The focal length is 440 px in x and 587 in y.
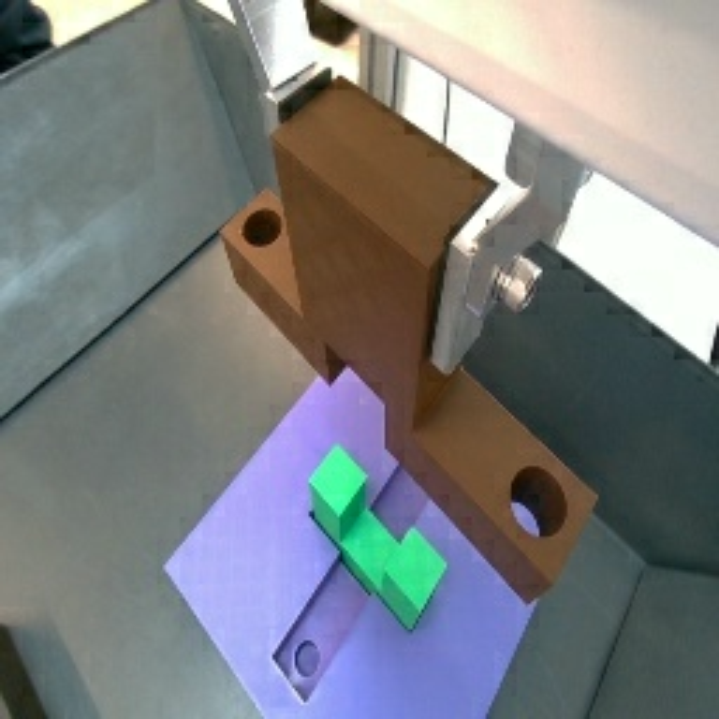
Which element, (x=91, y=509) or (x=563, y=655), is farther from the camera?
(x=91, y=509)

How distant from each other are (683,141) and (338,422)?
1.130 ft

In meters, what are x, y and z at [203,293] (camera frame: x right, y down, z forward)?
(-0.175, -0.058, 0.518)

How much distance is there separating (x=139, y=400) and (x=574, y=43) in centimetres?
47.5

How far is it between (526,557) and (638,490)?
11.88 inches

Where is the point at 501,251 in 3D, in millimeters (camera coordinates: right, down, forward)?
(37, -20, 108)

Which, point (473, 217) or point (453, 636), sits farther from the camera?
point (453, 636)

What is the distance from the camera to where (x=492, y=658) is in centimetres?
31.4

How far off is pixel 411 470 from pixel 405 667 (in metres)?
0.18

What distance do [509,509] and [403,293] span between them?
76 mm

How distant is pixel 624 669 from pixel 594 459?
128 millimetres

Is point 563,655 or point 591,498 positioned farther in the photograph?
point 563,655

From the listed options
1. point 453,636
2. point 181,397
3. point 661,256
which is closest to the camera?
point 453,636

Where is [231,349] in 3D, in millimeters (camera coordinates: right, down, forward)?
(-133, -8, 486)

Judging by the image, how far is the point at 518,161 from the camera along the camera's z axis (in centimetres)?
10.1

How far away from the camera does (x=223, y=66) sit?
52.0 cm

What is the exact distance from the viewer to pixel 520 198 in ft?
0.34

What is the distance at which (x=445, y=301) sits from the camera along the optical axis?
0.12 metres

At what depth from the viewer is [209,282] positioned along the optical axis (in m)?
0.53

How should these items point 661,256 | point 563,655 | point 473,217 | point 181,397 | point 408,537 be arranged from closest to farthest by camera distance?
point 473,217 → point 408,537 → point 563,655 → point 661,256 → point 181,397

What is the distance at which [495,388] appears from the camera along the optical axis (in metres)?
0.44

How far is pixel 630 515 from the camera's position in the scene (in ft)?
1.28

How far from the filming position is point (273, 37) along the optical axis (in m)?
0.13
